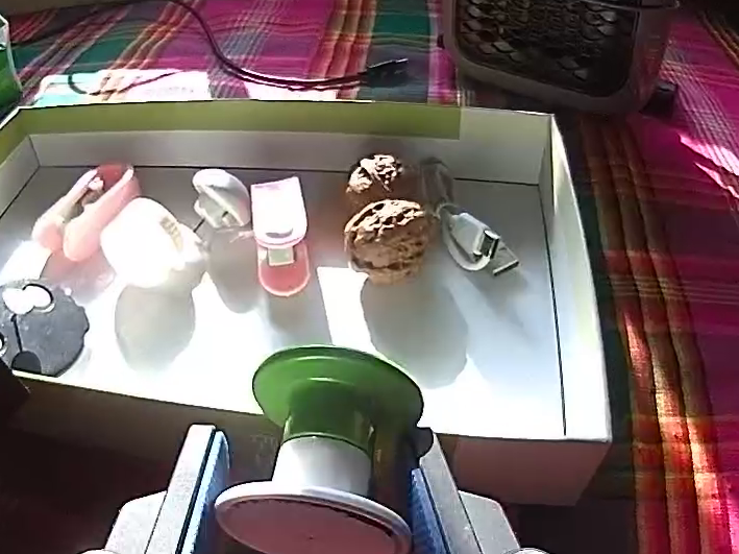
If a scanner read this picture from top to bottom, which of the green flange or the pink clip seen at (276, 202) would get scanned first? the pink clip
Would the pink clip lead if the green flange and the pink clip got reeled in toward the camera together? no
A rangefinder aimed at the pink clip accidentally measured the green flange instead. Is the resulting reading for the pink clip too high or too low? too low
